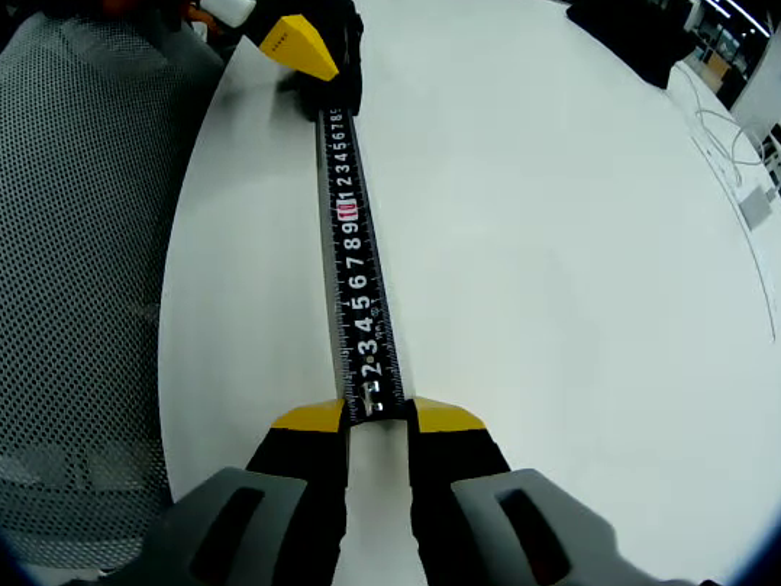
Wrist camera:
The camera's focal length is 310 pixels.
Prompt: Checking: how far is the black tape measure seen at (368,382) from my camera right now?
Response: 11.8cm

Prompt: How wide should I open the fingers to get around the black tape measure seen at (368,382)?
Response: 2.5cm

